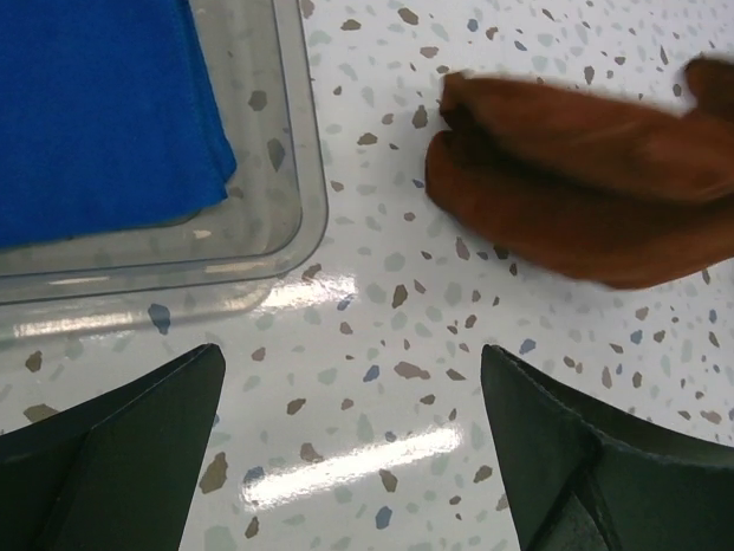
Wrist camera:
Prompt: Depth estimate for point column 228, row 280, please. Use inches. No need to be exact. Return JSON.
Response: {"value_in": 10}

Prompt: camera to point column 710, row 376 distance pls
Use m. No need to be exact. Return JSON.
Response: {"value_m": 0.48}

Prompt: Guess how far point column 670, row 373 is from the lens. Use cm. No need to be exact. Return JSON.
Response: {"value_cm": 46}

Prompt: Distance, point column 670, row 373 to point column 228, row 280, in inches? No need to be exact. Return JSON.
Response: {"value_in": 18}

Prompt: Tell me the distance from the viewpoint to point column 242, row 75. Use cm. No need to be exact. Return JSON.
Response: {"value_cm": 36}

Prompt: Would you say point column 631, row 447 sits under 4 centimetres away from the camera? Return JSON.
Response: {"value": false}

